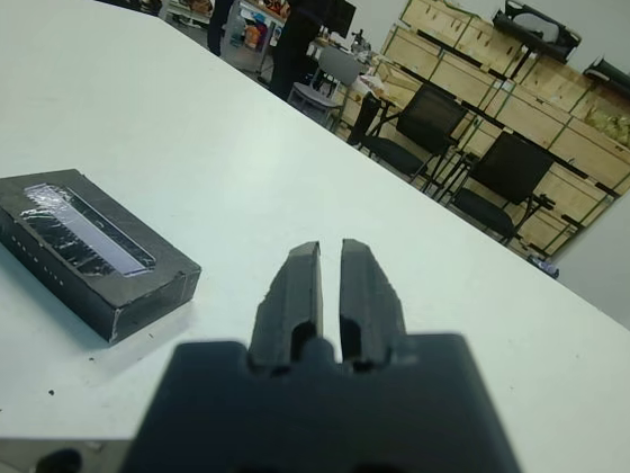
For this image, is the lid at pixel (83, 237) less than 30 centimeters away from the camera?
[A] No
[B] Yes
B
How far into the scene is the spot at (252, 266), counting from the camera?
[A] 15 centimeters
[B] 26 centimeters
B
Please report the distance between the lens and the spot at (71, 65).
[A] 20 centimeters
[B] 59 centimeters
[C] 41 centimeters
[D] 29 centimeters
C
Report the depth value at the spot at (518, 55).
[A] 274 centimeters
[B] 190 centimeters
[C] 395 centimeters
[D] 131 centimeters
A
Say the depth of the spot at (570, 9).
[A] 377 centimeters
[B] 260 centimeters
[C] 547 centimeters
B
Estimate the camera's range to the spot at (588, 312).
[A] 76 centimeters
[B] 51 centimeters
B
Give the depth of the spot at (434, 67) relative to the camera.
[A] 1608 centimeters
[B] 534 centimeters
[C] 308 centimeters
[D] 927 centimeters
C
Between the lid at pixel (83, 237) and the spot at (572, 438), how far is it?
[A] 139 centimeters
[B] 72 centimeters
[C] 38 centimeters
C
